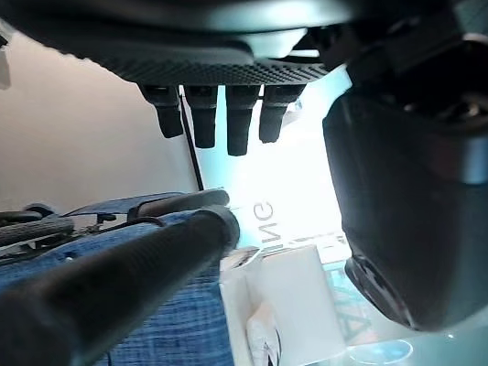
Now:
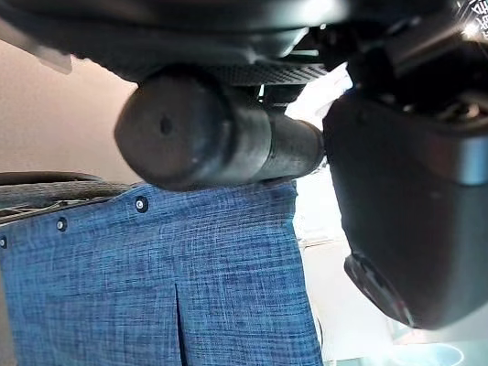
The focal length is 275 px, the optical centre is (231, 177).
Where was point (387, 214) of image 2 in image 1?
on the gripper
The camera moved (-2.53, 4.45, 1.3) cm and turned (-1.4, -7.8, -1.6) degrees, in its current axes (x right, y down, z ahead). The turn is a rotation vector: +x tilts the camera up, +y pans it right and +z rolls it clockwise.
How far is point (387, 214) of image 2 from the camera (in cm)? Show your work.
Same point in image 1: it moves with the camera, so can't triangulate
Depth ≈ 5.6 cm
